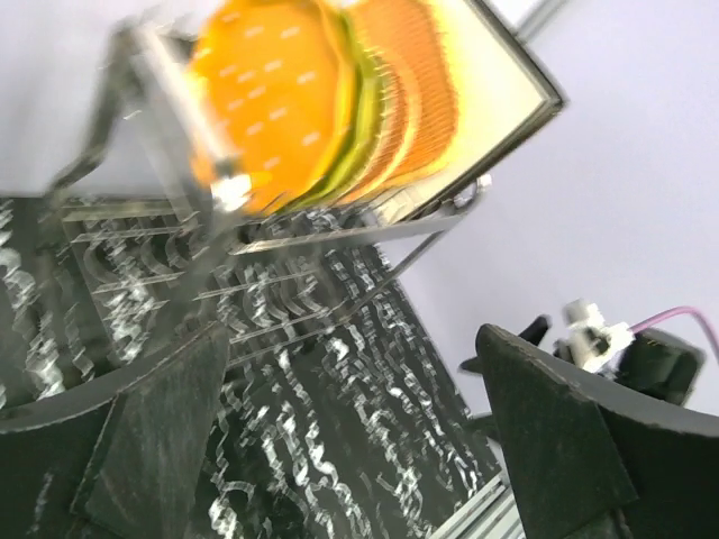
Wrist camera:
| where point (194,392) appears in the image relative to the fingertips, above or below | below |
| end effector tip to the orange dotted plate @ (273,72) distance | 12.2 in |
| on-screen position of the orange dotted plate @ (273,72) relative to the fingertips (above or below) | above |
